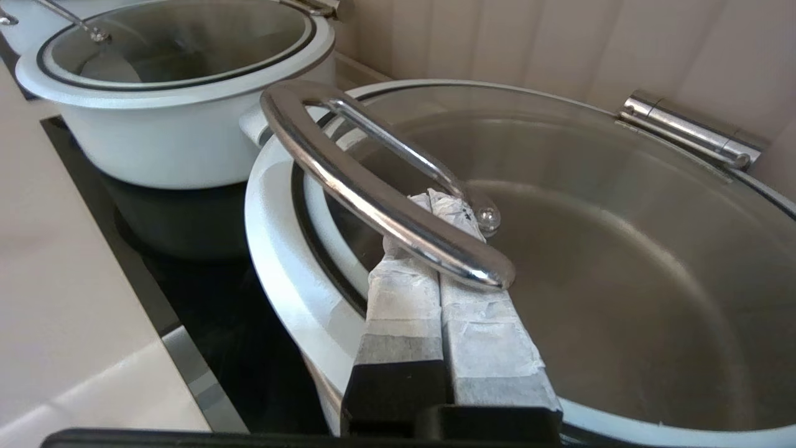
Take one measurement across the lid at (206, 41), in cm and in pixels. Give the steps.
True span ~ 28.5 cm
Edges: (39, 51), (311, 35)
Span in pixels = sqrt((311 - 39)**2 + (51 - 35)**2) = 272 px
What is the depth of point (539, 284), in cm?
29.5
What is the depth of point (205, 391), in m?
0.28
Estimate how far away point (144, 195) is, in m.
0.43
